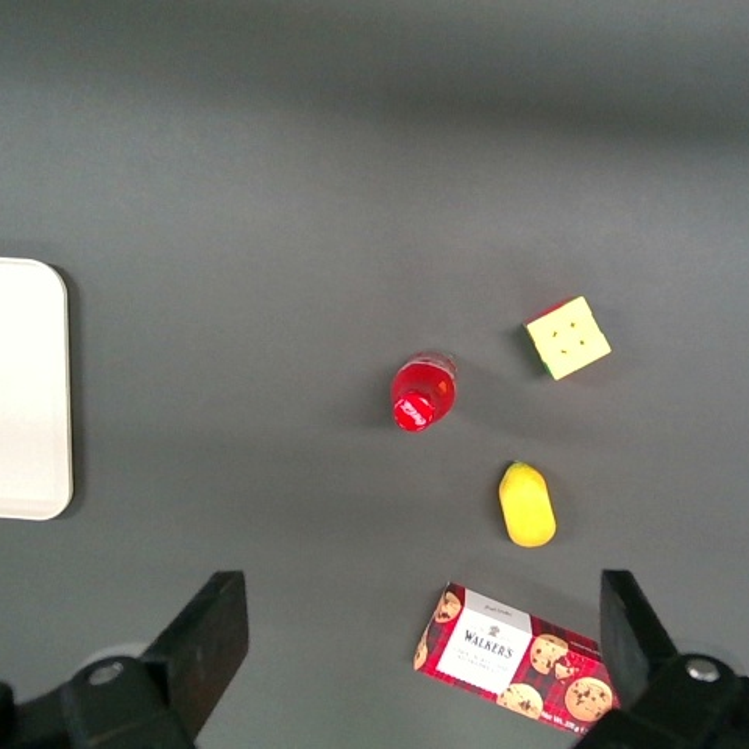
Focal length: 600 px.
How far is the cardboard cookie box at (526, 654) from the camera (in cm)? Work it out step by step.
True span ≈ 9.0 cm
Edge pixels: (505, 706), (541, 619)
Span in pixels = sqrt((541 - 505)^2 + (706 - 619)^2) = 94 px
Distance = focal length * true span / span in pixels = 600 * 9.0 / 94 = 57.4 cm
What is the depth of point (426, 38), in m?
0.553
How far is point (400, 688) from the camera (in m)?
0.645
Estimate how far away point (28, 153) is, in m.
0.577
